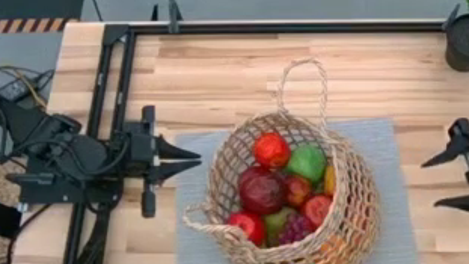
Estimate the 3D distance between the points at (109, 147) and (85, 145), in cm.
8.7
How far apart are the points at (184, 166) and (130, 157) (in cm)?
11.0
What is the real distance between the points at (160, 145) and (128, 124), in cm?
6.9
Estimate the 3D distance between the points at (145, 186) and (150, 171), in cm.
2.7
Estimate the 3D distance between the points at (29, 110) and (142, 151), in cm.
19.9
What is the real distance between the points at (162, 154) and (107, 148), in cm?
9.1
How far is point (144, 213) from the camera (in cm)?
74.6
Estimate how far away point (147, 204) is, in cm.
74.6
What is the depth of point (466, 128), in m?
0.782
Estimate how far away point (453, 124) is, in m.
0.809
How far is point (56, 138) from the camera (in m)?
0.677
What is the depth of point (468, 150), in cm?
79.5
